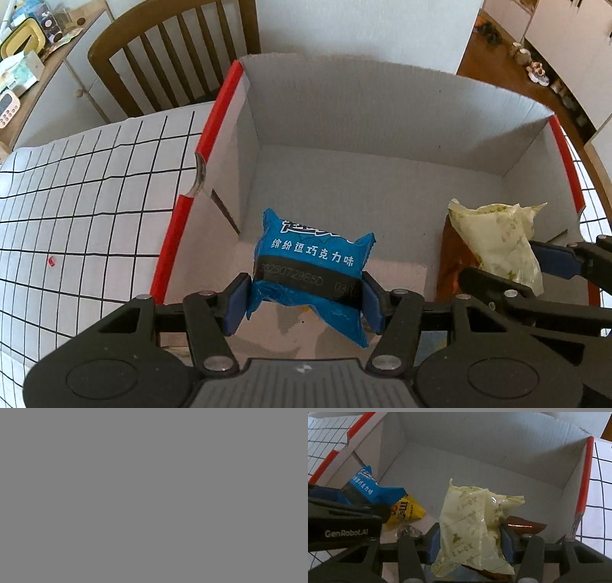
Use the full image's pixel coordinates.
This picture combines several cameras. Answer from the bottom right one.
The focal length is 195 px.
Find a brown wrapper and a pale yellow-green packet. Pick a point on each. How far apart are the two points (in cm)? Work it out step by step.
Brown wrapper: at (524, 524), depth ≈ 18.8 cm
Pale yellow-green packet: at (473, 528), depth ≈ 12.4 cm
Gap in the image plane ≈ 5.3 cm
Depth gap = 18.8 - 12.4 = 6.4 cm
Straight-line distance = sqrt(gap in the image plane^2 + depth gap^2) = sqrt(5.3^2 + 6.4^2) = 8.3 cm
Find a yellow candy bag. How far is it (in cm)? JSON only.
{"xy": [406, 510], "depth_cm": 23.4}
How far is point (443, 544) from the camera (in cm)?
12.8
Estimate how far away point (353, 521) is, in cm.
9.6
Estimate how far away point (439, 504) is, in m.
0.261
